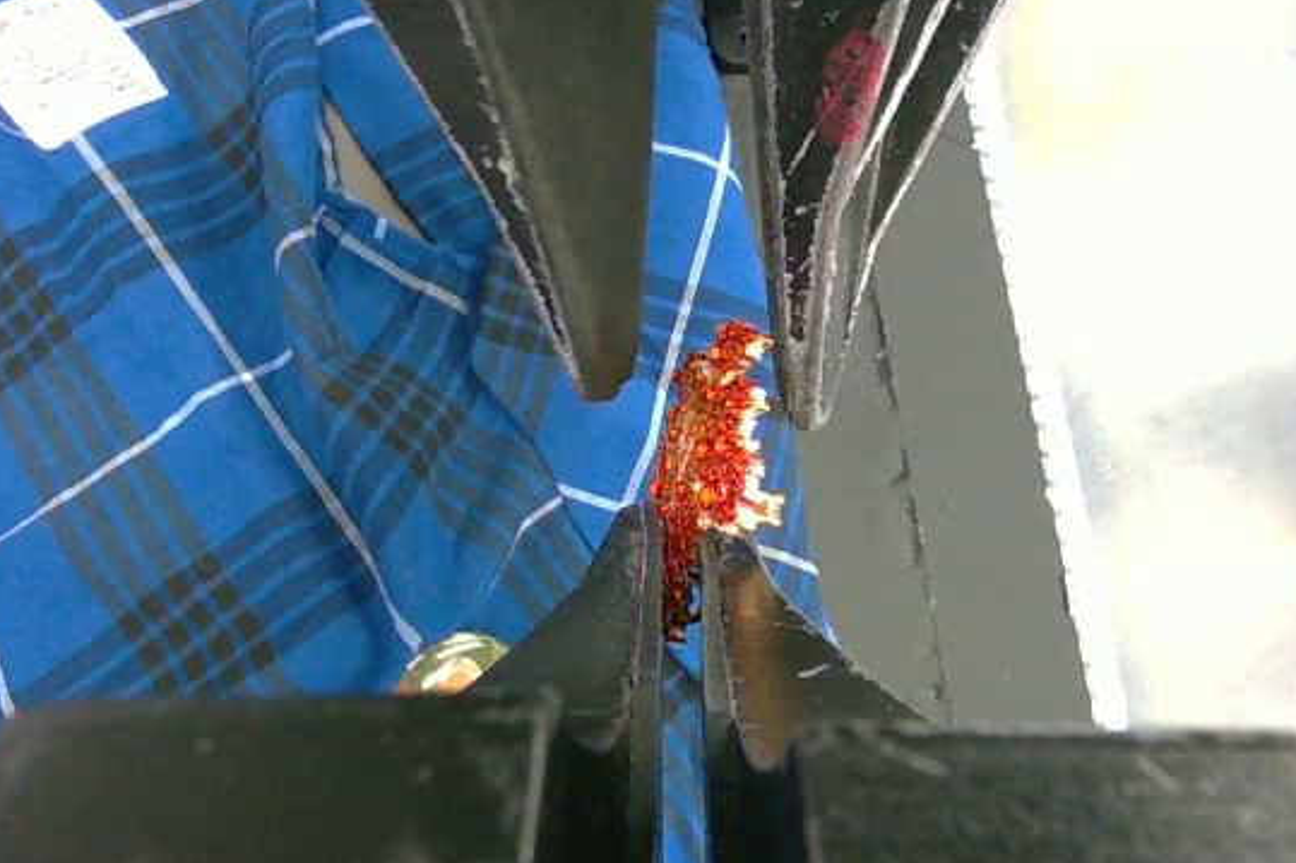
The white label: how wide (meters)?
0.045
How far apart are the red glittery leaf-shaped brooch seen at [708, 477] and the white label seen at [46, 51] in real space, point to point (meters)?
0.298
